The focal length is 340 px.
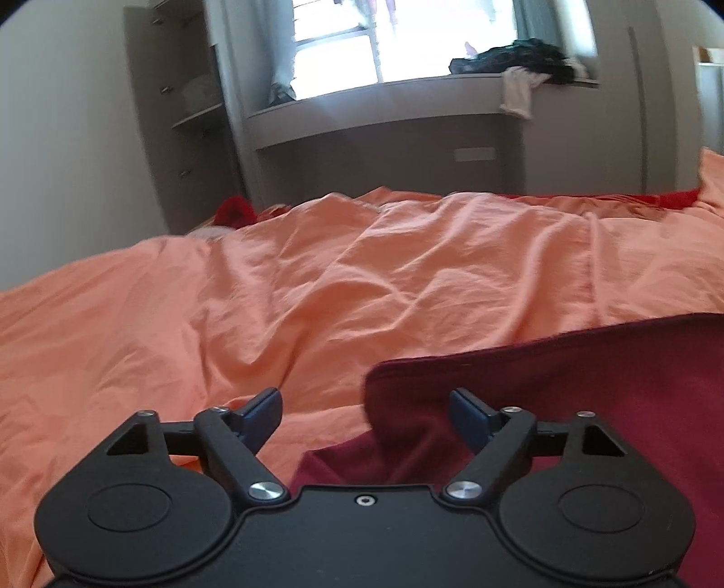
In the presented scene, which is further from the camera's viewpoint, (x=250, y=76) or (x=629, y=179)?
(x=250, y=76)

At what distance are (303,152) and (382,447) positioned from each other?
220.0cm

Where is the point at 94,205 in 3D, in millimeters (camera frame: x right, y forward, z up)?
(-1301, 1149, 500)

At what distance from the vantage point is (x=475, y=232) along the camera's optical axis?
441 millimetres

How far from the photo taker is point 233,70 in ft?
4.315

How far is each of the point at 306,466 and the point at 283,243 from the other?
45.1cm

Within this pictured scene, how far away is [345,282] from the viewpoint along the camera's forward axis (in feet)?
1.245

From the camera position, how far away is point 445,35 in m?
1.635

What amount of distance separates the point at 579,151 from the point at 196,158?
7.232 feet

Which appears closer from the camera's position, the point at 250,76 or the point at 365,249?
the point at 365,249

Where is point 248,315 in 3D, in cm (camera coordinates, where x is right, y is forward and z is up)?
(-14.9, 40.3, -0.6)

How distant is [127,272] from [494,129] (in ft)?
6.734

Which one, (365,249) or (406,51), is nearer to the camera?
(365,249)

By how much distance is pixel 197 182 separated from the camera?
1827mm

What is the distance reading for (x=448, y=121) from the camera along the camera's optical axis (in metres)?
1.807

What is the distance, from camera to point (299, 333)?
0.340 metres

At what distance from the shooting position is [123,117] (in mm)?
1201

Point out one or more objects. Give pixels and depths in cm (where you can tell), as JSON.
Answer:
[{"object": "rumpled orange sheet", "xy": [362, 289], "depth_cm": 37.3}, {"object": "bright window", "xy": [398, 40]}, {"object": "grey window bench", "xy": [388, 122]}, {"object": "dark red cloth", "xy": [565, 398], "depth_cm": 16.9}]
